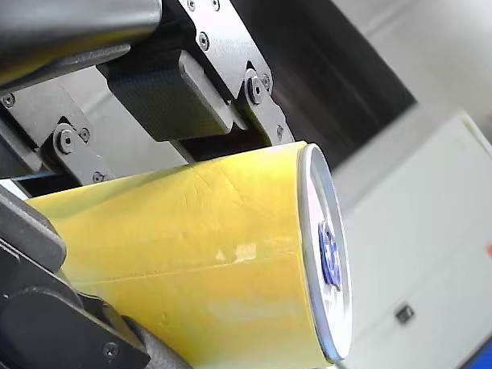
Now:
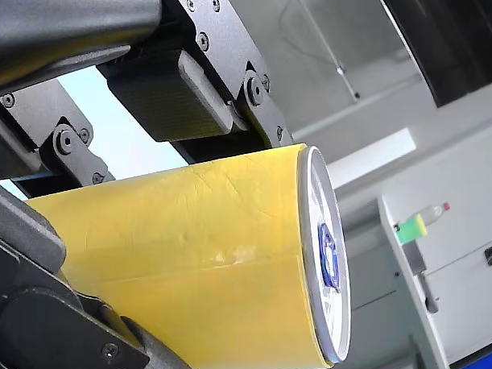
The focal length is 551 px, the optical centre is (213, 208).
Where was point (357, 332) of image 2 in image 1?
out of view
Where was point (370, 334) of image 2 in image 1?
out of view
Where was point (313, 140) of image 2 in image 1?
hidden
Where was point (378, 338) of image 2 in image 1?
out of view
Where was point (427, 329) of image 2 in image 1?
out of view
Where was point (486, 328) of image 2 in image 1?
out of view
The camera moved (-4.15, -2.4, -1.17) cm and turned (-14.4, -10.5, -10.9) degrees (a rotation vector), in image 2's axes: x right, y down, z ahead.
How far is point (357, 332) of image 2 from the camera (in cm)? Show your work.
Same point in image 1: out of view, so can't triangulate
Estimated depth ≈ 241.2 cm
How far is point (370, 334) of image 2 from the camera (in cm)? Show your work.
Same point in image 1: out of view, so can't triangulate
Estimated depth ≈ 239.4 cm
